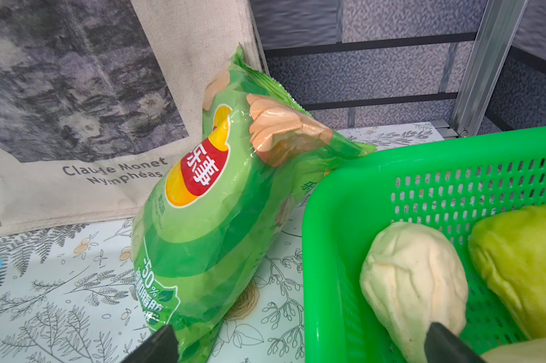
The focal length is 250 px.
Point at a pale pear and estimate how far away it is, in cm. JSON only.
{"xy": [414, 283], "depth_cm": 14.3}
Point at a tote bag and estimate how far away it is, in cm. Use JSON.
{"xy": [49, 83], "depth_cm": 20.3}
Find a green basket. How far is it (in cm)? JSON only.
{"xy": [441, 149], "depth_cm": 17.3}
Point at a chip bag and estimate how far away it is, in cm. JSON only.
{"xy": [206, 220], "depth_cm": 15.2}
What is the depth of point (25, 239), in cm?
29.5
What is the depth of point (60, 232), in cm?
30.1
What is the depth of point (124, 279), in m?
0.248
